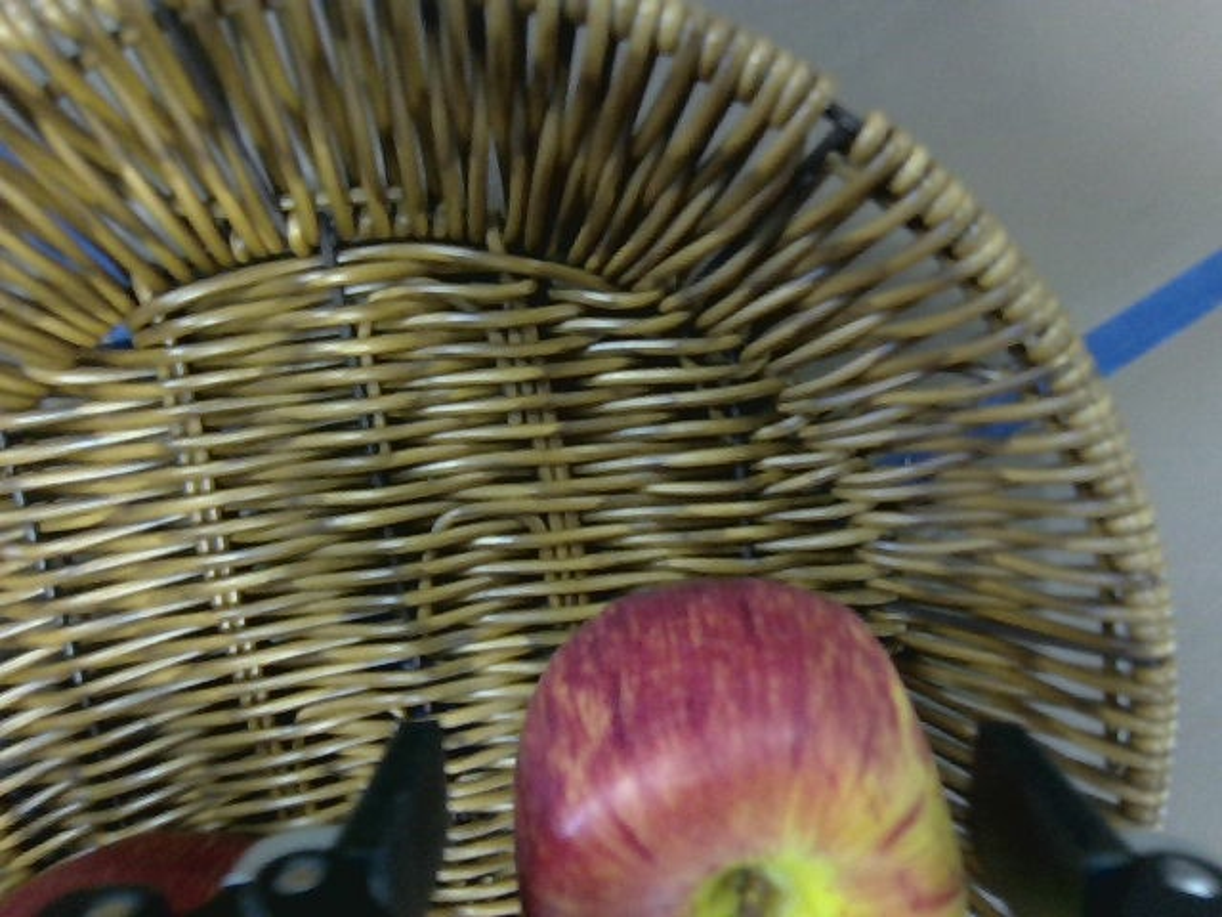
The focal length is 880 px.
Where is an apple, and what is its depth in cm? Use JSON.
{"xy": [728, 763], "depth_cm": 10.7}
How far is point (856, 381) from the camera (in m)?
0.15
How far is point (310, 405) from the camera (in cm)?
15.4
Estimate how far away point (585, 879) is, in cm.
10.9
